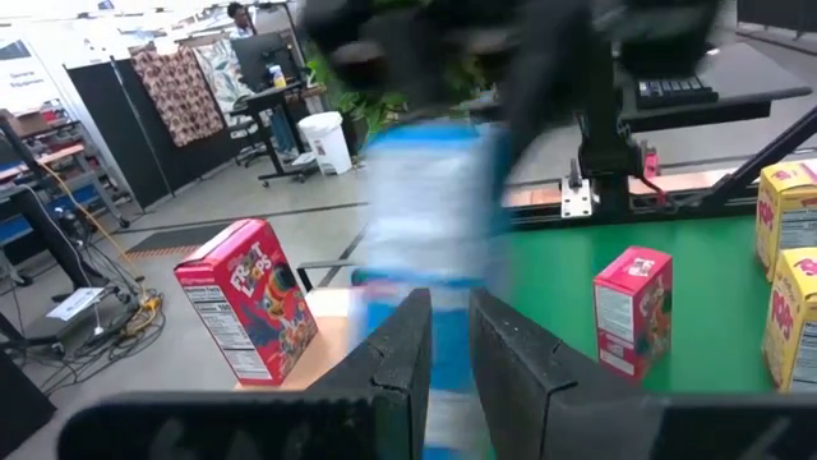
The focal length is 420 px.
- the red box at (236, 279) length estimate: 13 cm
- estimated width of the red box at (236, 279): 8 cm
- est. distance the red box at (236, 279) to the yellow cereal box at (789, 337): 46 cm
